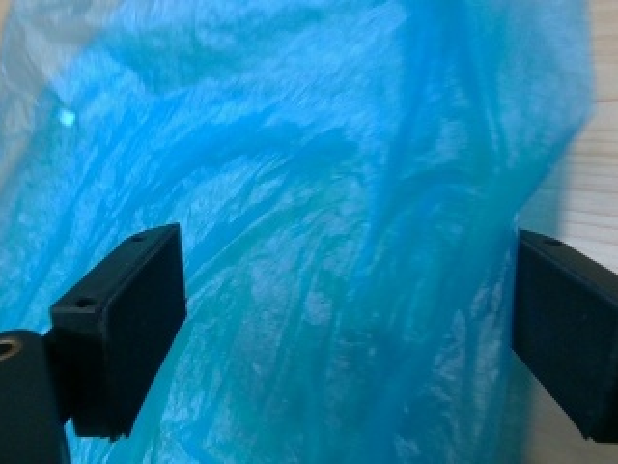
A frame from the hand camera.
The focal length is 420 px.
the surface at (476, 300) distance to camera	0.09 metres
the surface at (209, 53) distance to camera	0.17 metres
the surface at (306, 300) distance to camera	0.11 metres
the surface at (62, 219) distance to camera	0.16 metres
the surface at (460, 265) distance to camera	0.10 metres
the surface at (138, 130) distance to camera	0.16 metres
range to the surface at (460, 439)	0.09 metres
estimated 3D distance, the surface at (460, 265) to the surface at (62, 219)	0.14 metres
